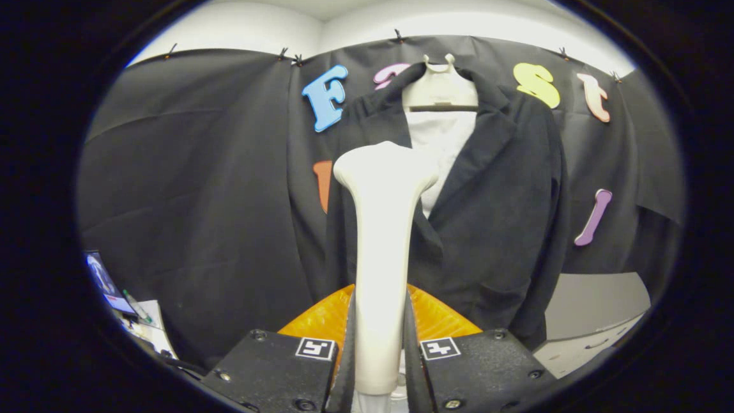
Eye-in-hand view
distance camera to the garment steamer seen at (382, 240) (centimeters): 12.7
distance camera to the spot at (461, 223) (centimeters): 27.7
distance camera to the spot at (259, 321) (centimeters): 80.1
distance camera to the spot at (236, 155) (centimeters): 65.9
